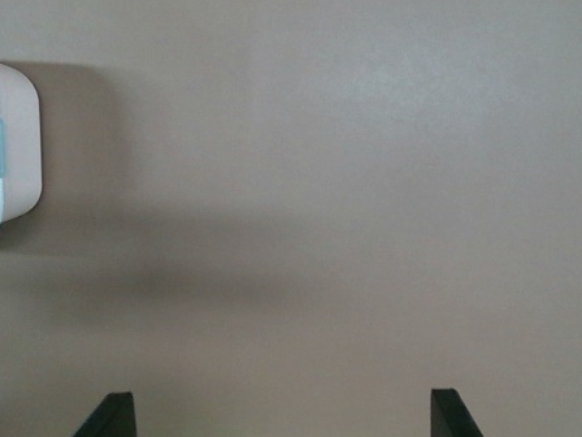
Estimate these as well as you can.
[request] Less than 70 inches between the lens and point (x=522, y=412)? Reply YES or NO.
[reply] YES
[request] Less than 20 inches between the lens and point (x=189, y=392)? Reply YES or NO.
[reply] NO
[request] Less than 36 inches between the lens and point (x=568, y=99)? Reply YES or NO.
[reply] YES
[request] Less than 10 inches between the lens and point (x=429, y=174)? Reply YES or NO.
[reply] NO
